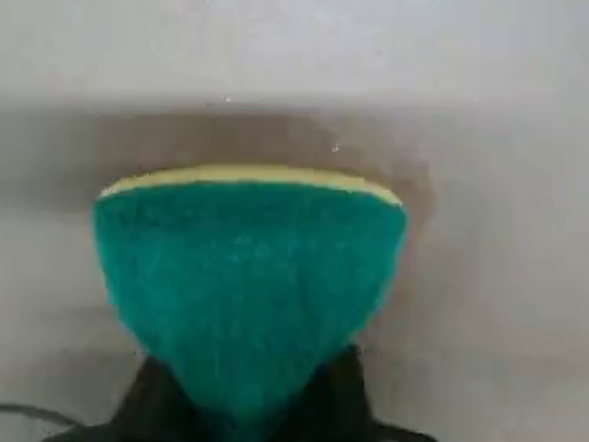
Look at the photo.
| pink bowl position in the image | Pink bowl not visible |
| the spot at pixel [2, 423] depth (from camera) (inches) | 7 |
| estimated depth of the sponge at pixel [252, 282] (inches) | 5 |
